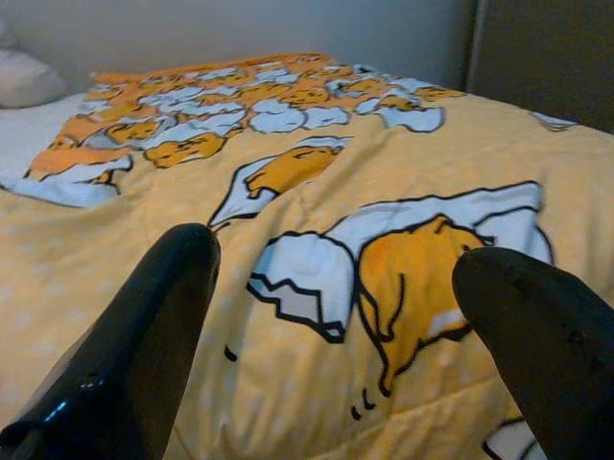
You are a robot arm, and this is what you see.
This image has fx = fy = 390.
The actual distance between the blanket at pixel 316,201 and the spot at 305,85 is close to 23.3 inches.
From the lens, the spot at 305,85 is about 36.0 inches away.
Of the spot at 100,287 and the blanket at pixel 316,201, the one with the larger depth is the blanket at pixel 316,201.
